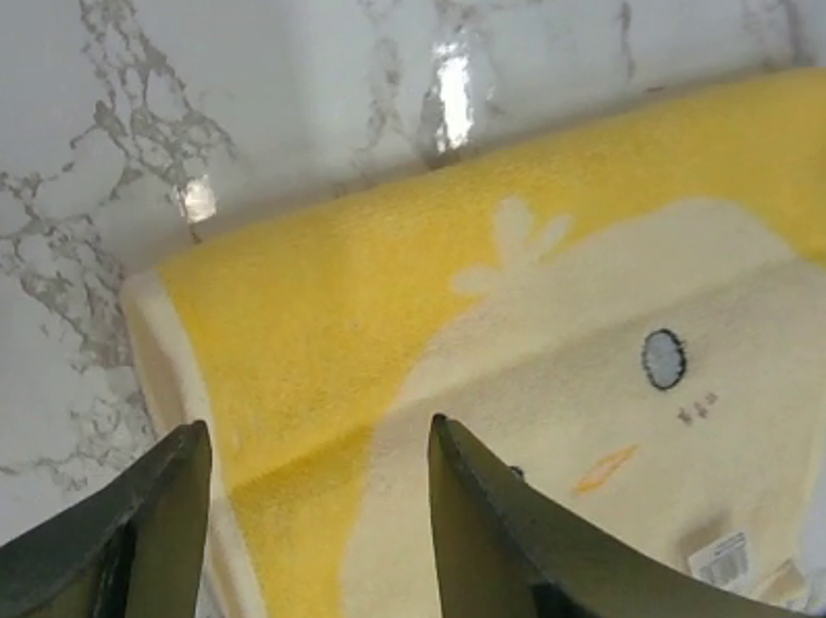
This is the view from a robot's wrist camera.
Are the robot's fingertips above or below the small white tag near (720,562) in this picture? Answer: above
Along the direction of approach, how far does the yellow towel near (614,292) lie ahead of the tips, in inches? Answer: 3.8 inches
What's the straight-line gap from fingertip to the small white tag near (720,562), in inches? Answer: 10.0 inches
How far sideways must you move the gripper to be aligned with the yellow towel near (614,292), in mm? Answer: 95 millimetres to the right
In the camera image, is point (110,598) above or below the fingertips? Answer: below
